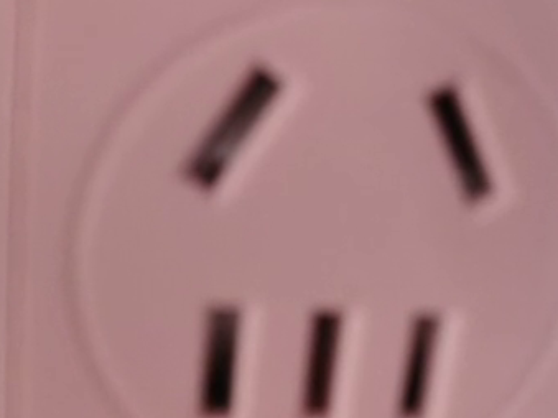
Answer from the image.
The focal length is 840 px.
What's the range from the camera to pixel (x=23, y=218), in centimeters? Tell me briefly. Looking through the camera, pixel (x=23, y=218) is about 4.5 cm away.
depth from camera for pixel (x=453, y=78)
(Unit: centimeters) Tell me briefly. Pixel (x=453, y=78) sits 4.7 cm from the camera.
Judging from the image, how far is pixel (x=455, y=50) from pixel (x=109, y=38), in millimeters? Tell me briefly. Straight-line distance, pixel (x=455, y=50) to pixel (x=109, y=38): 19 mm.
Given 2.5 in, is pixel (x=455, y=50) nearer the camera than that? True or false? true
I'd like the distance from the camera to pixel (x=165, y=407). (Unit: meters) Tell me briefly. From the viewpoint of this photo, pixel (x=165, y=407) is 0.049 m away.
